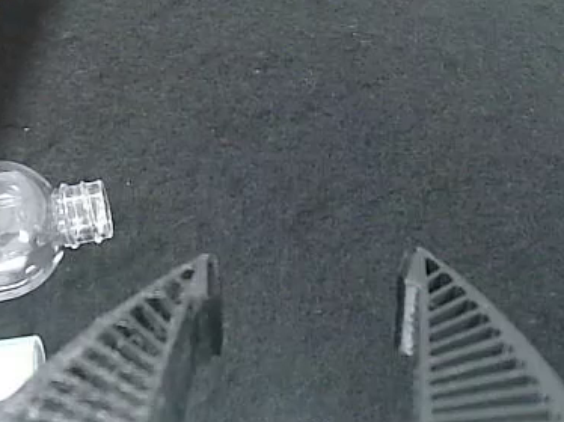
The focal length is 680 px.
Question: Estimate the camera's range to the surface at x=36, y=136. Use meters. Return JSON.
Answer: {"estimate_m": 0.244}

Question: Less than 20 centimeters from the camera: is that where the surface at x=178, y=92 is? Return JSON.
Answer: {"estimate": false}

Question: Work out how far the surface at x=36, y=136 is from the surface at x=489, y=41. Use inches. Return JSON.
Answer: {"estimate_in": 7.0}

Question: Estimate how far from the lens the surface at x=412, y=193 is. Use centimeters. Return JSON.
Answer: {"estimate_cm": 23.4}

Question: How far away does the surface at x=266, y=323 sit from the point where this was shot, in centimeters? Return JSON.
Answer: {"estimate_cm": 21.0}

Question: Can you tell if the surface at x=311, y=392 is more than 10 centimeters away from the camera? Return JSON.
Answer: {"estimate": true}

